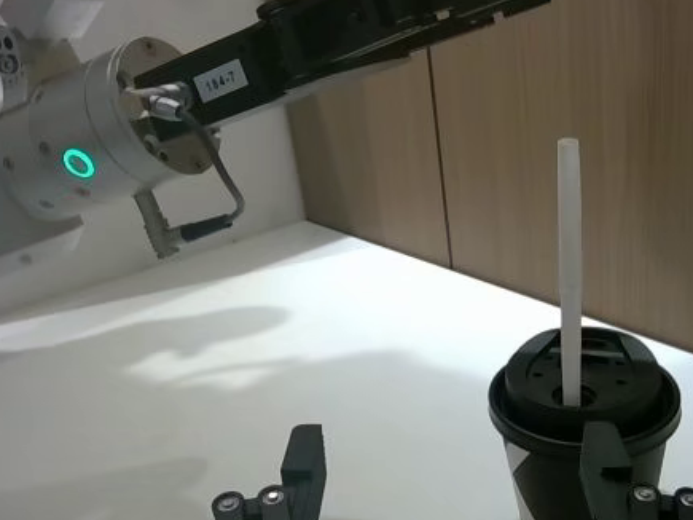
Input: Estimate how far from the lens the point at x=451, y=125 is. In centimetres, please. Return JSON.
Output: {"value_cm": 65.5}
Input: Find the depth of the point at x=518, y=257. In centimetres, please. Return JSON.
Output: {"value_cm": 62.5}
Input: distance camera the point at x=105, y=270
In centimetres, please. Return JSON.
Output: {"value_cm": 88.9}
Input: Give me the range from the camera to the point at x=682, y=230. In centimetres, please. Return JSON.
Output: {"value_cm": 45.3}
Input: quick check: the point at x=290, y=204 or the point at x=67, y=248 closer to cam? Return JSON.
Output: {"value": "point at x=67, y=248"}
